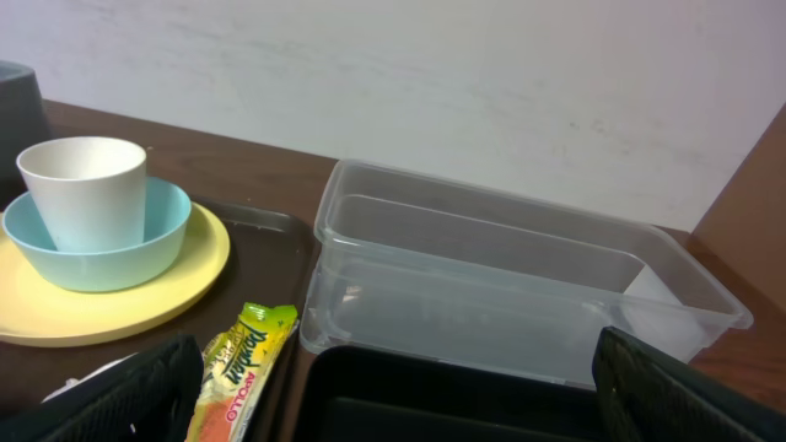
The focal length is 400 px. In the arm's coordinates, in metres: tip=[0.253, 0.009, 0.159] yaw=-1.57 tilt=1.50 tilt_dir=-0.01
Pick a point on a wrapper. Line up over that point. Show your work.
Wrapper: at (240, 367)
Spot straight below the gripper: below the image
Offset right in the image: about -0.068 m
Offset up in the image: about 0.102 m
Image right, in the arm's axes = (cos(yaw), sin(yaw)) = (cos(-1.57), sin(-1.57)) = (0.001, -1.000)
Image up, in the arm's axes = (-sin(yaw), cos(yaw)) = (1.000, 0.001)
Move = offset right * image right + offset up * image up = -0.068 * (0.001, -1.000) + 0.102 * (1.000, 0.001) = (0.102, 0.068) m
New position = tip + move = (0.253, 0.009) + (0.102, 0.068) = (0.355, 0.077) m
Length of the move = sqrt(0.102^2 + 0.068^2) = 0.123 m
Lined up already (within 0.02 m)? 0.123 >= 0.02, so no
